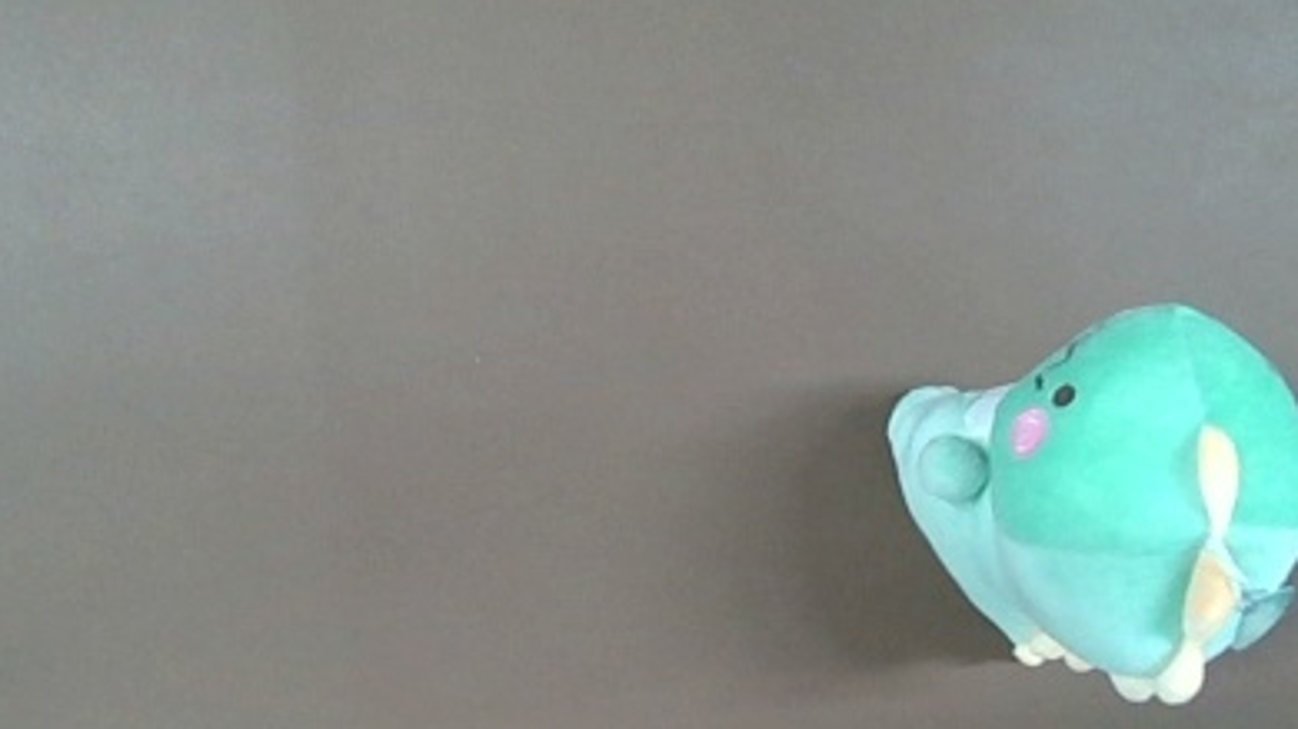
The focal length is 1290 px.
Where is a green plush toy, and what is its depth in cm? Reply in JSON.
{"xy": [1116, 504], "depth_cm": 40.9}
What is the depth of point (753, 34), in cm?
54.8
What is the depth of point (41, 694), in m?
0.59
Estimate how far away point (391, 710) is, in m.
0.60
